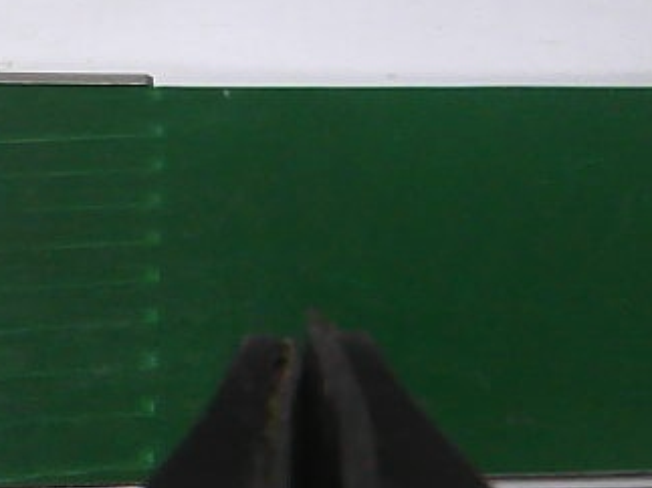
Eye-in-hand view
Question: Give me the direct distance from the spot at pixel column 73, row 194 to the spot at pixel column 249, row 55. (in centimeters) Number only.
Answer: 16.1

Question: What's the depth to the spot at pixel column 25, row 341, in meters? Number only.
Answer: 0.295

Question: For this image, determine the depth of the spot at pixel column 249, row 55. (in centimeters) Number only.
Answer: 46.2

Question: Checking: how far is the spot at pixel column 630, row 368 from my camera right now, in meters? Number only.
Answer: 0.309

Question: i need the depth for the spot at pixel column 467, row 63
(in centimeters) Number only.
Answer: 47.2

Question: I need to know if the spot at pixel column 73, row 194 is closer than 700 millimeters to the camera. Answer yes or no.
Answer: yes

